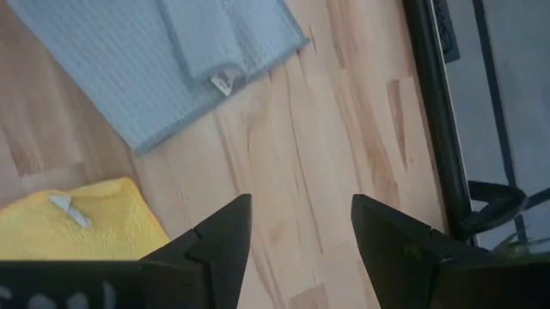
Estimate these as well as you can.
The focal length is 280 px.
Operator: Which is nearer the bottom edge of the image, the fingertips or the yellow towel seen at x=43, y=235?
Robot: the yellow towel seen at x=43, y=235
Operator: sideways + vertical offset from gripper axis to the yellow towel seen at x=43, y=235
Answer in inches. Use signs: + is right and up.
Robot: [-7.6, -3.1]
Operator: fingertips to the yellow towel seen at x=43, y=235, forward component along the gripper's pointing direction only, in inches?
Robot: 3.4
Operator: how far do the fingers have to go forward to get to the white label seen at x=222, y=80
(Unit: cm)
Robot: 17.3
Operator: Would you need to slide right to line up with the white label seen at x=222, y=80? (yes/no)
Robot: no
